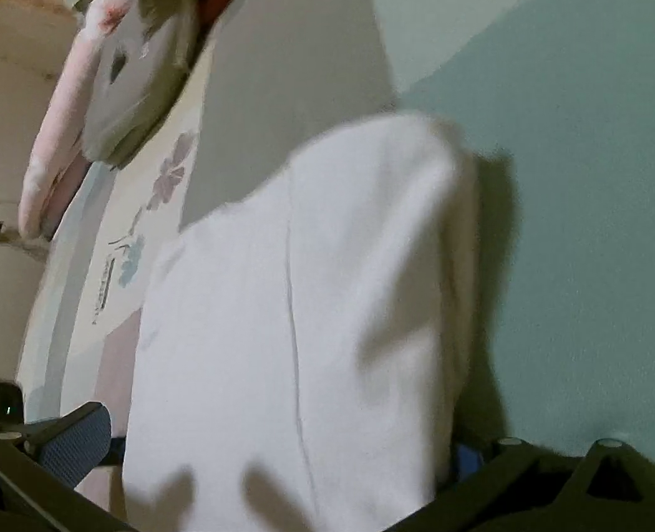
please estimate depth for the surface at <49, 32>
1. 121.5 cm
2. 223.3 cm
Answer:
2
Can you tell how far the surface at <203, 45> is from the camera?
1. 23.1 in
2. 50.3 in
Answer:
1
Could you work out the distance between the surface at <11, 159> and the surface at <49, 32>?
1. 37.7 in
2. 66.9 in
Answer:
1
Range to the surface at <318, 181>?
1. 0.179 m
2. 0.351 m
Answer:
1
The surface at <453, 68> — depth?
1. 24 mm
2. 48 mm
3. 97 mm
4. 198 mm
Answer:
4
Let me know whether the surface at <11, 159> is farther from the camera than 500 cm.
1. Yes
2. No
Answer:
2
